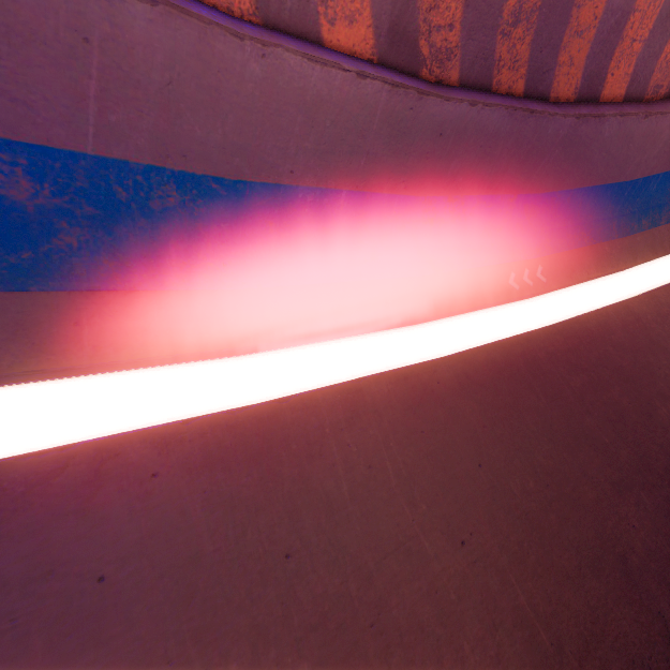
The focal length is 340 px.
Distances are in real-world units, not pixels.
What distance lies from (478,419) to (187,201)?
5.99 m

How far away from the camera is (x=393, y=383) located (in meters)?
6.02

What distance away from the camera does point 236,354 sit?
5240 millimetres

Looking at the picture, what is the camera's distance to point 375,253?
644 cm

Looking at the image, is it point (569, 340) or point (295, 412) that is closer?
point (295, 412)

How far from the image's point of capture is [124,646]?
10.0ft

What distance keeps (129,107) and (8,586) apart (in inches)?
189

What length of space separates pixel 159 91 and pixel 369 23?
3253 mm

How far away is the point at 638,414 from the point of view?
7.64 m

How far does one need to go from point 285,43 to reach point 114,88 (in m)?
2.16

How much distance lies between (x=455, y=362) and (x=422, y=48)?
545 cm

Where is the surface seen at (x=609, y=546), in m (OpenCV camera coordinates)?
(4.56, 3.51, 5.77)

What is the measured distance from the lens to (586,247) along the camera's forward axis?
369 inches

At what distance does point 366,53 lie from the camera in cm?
517

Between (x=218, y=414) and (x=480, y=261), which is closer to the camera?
(x=218, y=414)

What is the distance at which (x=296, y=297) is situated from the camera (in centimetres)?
555

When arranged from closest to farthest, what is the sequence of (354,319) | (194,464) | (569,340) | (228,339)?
1. (194,464)
2. (228,339)
3. (354,319)
4. (569,340)

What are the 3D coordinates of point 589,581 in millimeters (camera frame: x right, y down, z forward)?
(3915, 3802, 5350)

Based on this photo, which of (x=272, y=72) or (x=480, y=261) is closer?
(x=272, y=72)

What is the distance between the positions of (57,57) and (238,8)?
218 cm

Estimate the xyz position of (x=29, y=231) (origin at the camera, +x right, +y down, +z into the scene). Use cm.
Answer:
(-335, -114, 373)

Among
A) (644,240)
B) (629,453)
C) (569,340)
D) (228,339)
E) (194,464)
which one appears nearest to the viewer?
(194,464)

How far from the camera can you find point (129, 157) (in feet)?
13.2
